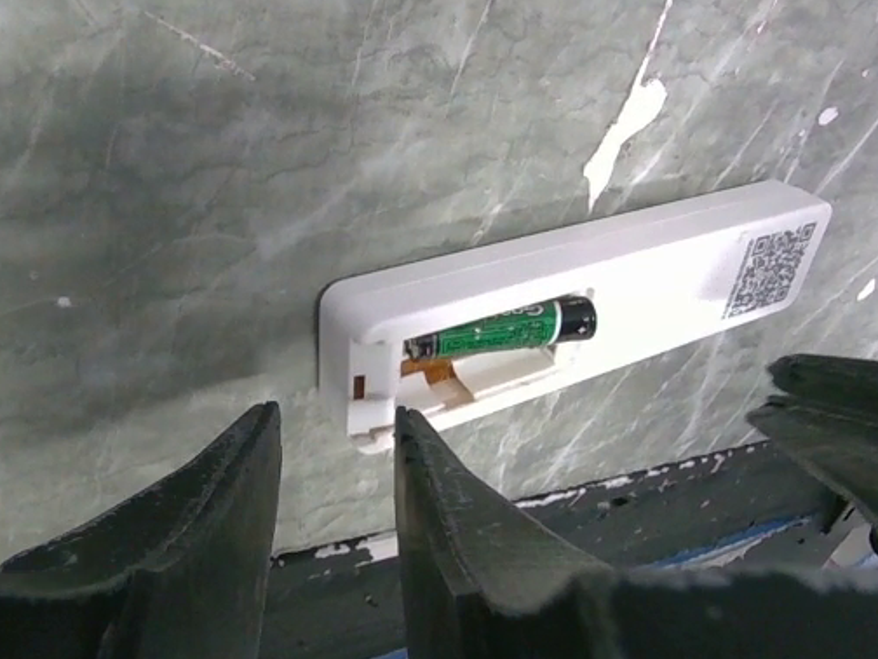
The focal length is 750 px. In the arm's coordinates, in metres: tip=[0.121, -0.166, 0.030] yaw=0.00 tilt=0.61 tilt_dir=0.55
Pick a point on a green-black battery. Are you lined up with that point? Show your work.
Green-black battery: at (560, 319)
Spot straight below the gripper: (282, 357)
Error right in the image: about 0.055 m
Error up in the image: about 0.008 m
Image right, in the arm's axes = (cos(yaw), sin(yaw)) = (cos(0.00), sin(0.00)) = (1.000, 0.000)
Image up, in the arm's axes = (-sin(yaw), cos(yaw)) = (0.000, 1.000)
Move = error right * image right + error up * image up = 0.055 * (1.000, 0.000) + 0.008 * (0.000, 1.000) = (0.055, 0.008) m
New position = tip + move = (0.121, -0.166) + (0.055, 0.008) = (0.176, -0.158) m
Distance to move = sqrt(0.055^2 + 0.008^2) = 0.056 m
Lined up (within 0.02 m)? 0.056 >= 0.02, so no
